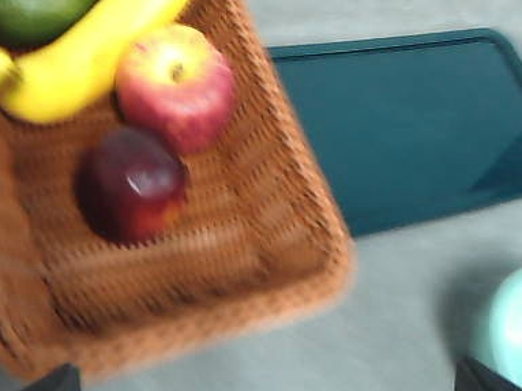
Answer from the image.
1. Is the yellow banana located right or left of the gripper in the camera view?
left
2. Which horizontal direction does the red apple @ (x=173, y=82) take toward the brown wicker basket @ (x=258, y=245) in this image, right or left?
right
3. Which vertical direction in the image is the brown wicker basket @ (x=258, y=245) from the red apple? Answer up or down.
down
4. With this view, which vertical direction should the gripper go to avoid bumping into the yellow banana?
down
